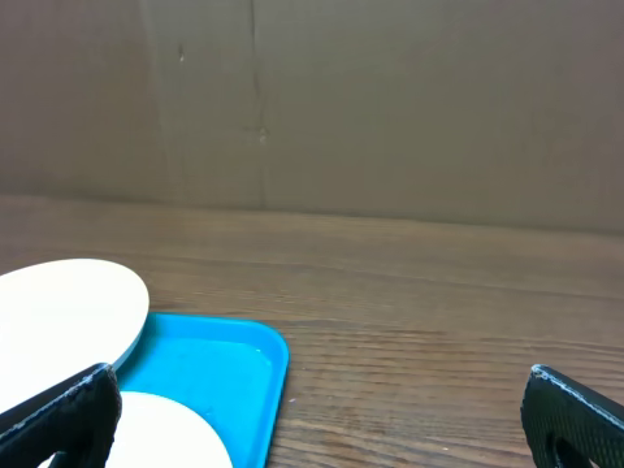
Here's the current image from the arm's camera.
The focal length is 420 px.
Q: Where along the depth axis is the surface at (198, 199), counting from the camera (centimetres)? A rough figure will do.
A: approximately 66 cm
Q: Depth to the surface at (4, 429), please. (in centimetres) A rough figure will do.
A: approximately 6 cm
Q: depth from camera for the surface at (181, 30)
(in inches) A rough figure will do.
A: approximately 21 in
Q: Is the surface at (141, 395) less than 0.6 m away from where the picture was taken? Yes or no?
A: yes
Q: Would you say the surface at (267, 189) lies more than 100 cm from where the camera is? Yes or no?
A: no
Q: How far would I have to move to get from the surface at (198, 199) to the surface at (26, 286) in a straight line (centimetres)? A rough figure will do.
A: approximately 29 cm
